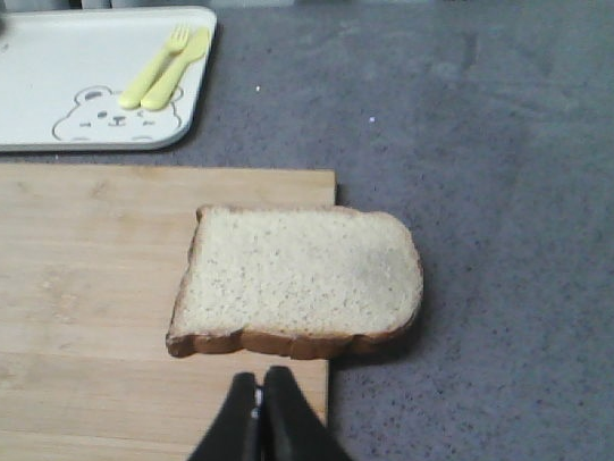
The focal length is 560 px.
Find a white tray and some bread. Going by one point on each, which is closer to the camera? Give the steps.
White tray: at (38, 87), depth ≈ 54.1 cm
Bread: at (297, 283), depth ≈ 31.3 cm
Compare the depths: 31.3 < 54.1
Answer: bread
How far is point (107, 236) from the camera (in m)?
0.37
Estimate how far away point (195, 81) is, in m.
0.53
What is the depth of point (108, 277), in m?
0.35
